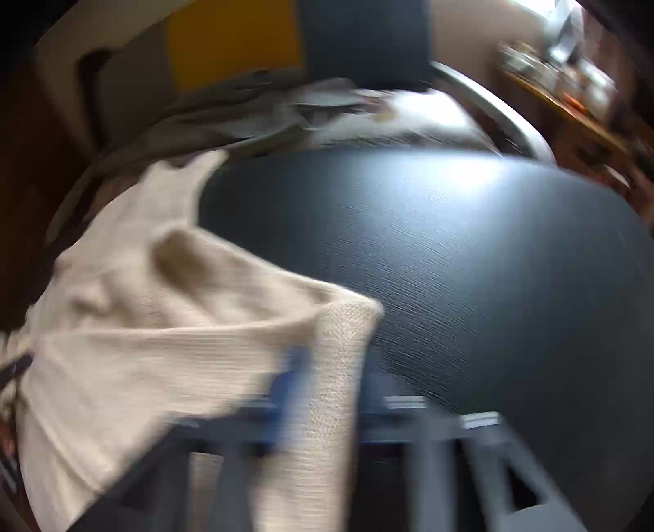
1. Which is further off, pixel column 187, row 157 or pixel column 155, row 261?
Pixel column 187, row 157
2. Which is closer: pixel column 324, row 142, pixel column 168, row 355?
Pixel column 168, row 355
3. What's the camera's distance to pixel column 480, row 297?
179 millimeters
